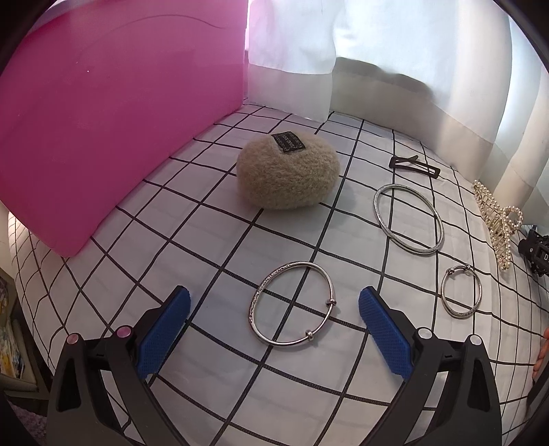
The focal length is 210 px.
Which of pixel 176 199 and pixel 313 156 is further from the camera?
pixel 176 199

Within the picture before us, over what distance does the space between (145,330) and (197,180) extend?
135 mm

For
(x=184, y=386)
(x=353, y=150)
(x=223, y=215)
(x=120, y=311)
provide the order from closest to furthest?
(x=184, y=386) < (x=120, y=311) < (x=223, y=215) < (x=353, y=150)

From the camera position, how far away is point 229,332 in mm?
102

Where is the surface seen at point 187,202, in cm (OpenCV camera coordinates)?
(-6.9, -2.2, 15.7)

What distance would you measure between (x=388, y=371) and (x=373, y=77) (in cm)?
32.1

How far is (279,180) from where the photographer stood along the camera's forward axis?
0.126 m

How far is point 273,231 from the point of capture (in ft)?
0.463

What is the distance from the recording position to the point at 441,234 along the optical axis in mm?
137

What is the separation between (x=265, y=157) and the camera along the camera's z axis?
12.8cm

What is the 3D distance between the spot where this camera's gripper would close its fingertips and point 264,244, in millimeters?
27

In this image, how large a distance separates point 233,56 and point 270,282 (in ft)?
0.819

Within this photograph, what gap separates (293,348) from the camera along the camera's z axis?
0.098 metres

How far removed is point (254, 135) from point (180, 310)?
0.191m

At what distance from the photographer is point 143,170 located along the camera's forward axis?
166 millimetres

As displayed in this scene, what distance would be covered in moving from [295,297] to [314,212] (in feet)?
0.211

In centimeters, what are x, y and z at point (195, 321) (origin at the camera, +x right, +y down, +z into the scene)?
(-4.5, 5.2, 10.4)

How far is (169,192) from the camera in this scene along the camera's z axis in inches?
6.47

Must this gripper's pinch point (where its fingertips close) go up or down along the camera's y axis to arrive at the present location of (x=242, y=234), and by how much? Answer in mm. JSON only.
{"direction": "up", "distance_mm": 32}

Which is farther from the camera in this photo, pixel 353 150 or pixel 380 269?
pixel 353 150

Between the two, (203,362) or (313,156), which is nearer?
(203,362)

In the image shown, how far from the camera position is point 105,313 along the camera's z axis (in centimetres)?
10.0

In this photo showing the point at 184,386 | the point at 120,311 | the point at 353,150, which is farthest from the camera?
the point at 353,150

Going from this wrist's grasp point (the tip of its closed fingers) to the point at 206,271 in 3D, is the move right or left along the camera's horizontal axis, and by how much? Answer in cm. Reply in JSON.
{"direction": "left", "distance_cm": 4.2}

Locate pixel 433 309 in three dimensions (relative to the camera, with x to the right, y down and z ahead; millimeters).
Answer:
(106, 53, 104)

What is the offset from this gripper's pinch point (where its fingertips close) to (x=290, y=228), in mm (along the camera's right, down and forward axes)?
(11, -36, 12)

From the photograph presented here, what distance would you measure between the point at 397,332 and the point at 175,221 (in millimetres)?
155
